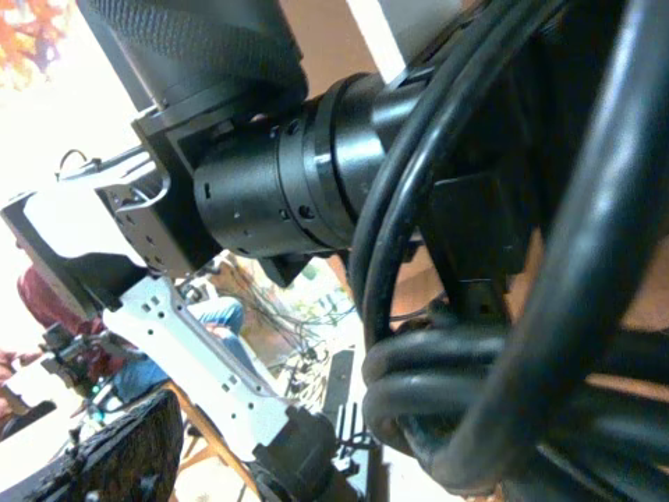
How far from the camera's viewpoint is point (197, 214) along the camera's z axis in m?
0.196

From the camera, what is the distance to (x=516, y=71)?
84mm

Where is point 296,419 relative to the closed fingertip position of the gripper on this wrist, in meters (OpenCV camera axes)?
(-0.039, 0.131, 0.351)

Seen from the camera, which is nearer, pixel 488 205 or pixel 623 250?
pixel 623 250

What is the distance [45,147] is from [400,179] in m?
2.940

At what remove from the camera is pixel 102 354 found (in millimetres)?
1448

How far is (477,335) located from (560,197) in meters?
0.050

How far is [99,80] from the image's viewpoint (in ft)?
7.904

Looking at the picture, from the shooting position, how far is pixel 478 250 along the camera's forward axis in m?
0.102

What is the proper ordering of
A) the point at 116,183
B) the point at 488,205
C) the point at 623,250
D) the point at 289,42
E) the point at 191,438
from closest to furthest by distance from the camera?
1. the point at 623,250
2. the point at 488,205
3. the point at 289,42
4. the point at 116,183
5. the point at 191,438

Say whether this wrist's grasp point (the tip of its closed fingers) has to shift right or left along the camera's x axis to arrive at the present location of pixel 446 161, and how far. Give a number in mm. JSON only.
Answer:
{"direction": "right", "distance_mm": 20}

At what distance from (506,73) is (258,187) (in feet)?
0.316

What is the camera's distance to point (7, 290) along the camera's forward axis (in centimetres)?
271.4

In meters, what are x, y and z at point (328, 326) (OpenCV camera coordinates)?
(-0.035, 0.427, 2.550)

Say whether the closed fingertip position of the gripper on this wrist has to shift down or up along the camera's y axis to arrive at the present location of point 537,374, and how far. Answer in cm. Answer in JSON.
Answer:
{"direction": "up", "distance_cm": 2.0}

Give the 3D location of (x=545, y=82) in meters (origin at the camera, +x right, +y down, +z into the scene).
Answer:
(0.043, -0.034, 0.091)

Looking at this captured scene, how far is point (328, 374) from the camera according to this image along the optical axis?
89.97 inches

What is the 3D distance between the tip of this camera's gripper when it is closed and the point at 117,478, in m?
0.043

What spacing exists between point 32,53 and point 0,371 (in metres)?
1.641

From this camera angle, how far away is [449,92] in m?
0.083

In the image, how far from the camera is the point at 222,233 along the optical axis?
0.179 metres

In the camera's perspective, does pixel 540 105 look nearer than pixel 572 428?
No

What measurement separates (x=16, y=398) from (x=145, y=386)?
459 mm

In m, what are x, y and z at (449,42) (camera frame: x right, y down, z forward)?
(0.028, -0.051, 0.109)

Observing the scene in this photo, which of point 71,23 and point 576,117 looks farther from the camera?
point 71,23

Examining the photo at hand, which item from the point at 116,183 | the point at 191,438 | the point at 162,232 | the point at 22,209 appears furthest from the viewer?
the point at 191,438
